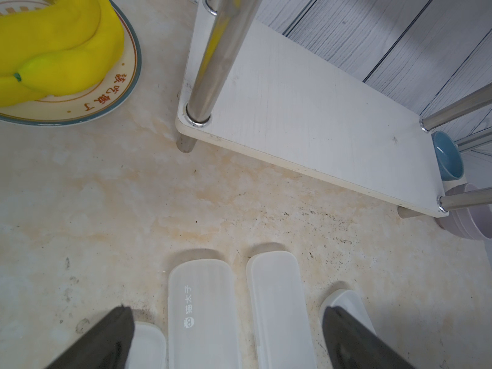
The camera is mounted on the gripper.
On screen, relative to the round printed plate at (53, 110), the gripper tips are lower.
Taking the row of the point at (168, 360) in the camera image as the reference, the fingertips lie above it.
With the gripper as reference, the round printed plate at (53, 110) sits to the left.
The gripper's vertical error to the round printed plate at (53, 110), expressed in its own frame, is 6.5 cm up.
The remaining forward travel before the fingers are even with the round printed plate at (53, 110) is 16.5 cm.
